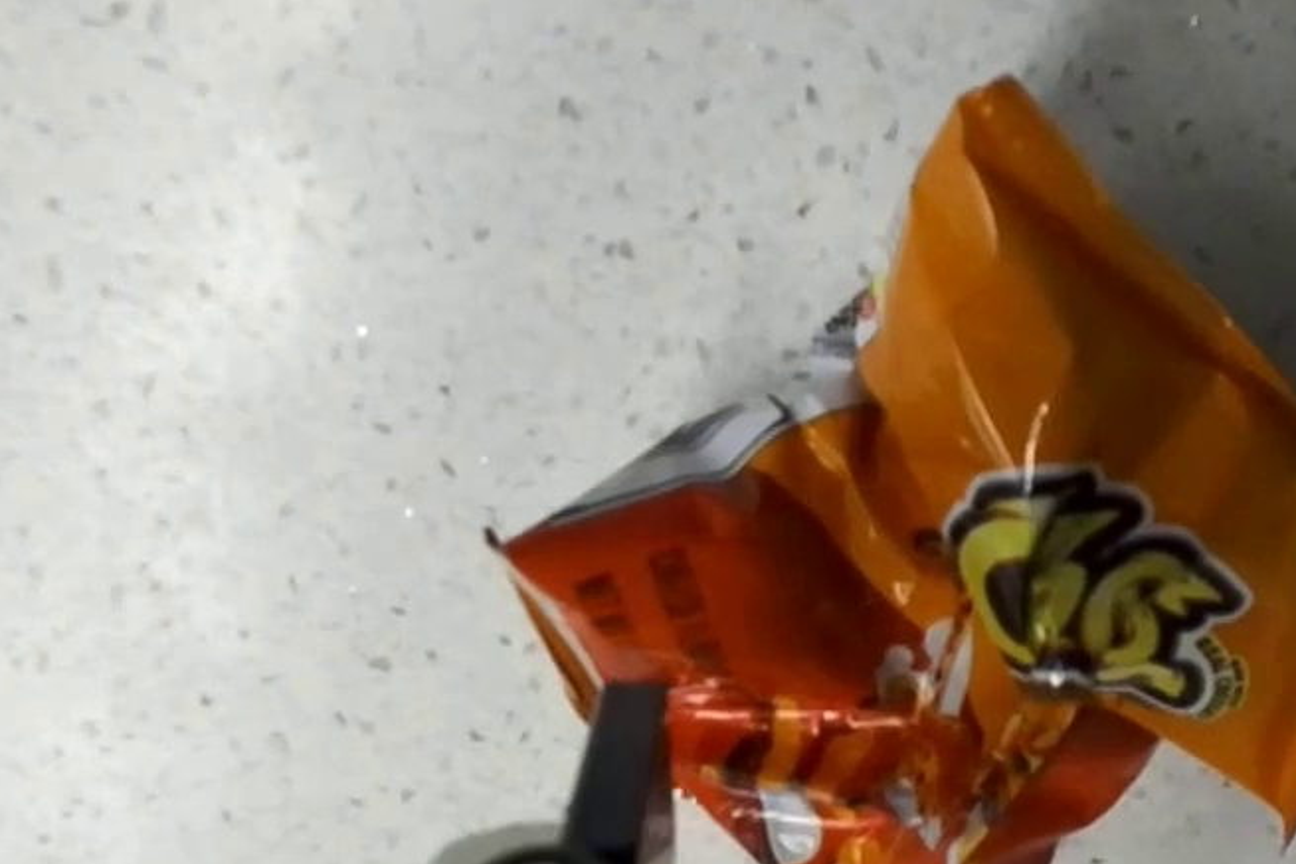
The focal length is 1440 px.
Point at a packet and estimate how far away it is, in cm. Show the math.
Location: (974, 570)
Edges: (738, 839), (1253, 344)
Apparent span = √((1253 − 738)² + (839 − 344)²) = 714 px
Physical span ≈ 9.1 cm
Depth = focal length × physical span ÷ apparent span = 1440 × 9.1 ÷ 714 = 18.4 cm
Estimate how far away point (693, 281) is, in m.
0.21
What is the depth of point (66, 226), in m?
0.21
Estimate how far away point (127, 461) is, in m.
0.23
